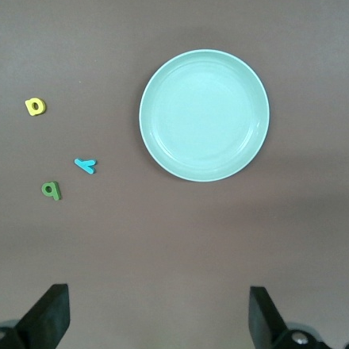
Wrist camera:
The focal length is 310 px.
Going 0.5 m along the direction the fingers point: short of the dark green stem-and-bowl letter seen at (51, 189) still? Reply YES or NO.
NO.
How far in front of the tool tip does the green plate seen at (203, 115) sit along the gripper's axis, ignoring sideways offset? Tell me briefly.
Looks like 0.338 m.
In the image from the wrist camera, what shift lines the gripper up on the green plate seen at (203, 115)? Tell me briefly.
Approximately 0.048 m right and 0.126 m up.
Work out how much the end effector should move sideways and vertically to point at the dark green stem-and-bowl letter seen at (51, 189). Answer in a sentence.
0.203 m left and 0.005 m up should do it.
